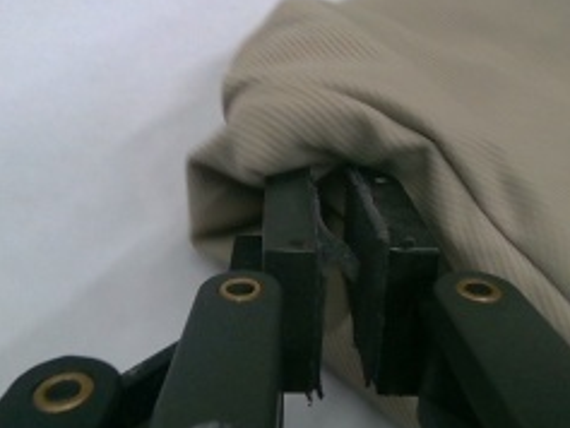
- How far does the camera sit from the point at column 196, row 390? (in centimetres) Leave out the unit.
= 5.4
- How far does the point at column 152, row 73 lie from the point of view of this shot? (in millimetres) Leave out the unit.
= 153
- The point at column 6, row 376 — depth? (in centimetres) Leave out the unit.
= 10.9
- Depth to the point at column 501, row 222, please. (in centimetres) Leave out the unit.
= 10.8
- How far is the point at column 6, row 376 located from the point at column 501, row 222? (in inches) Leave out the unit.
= 4.3
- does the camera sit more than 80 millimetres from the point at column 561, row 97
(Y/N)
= Y
